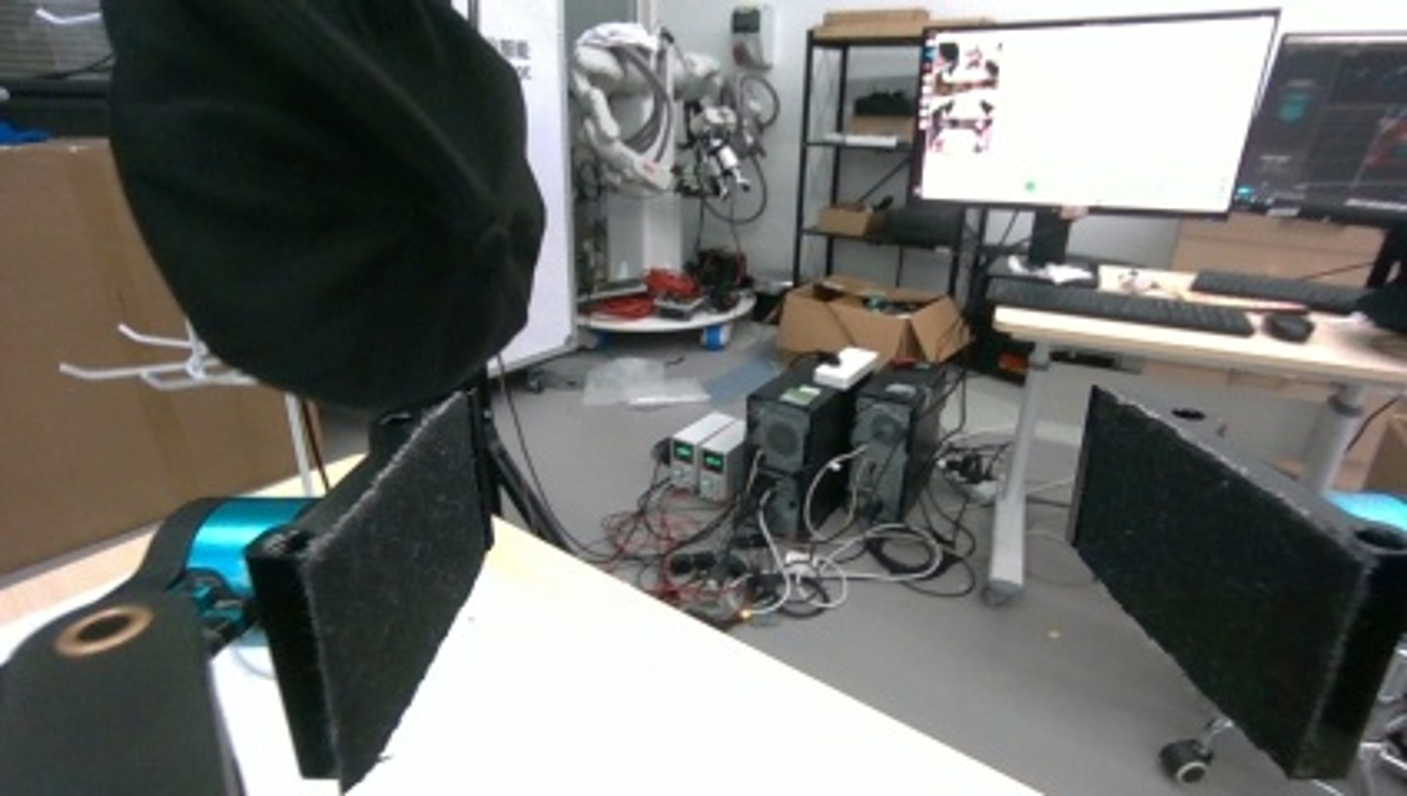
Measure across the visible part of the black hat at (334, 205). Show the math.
True size ~ 19.5 cm
Opposite edges: (134, 205), (542, 205)
Size in pixels = 542 - 134 = 408 px
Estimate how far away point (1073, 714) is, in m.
1.261
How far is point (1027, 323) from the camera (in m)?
1.246
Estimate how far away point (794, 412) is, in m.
1.593
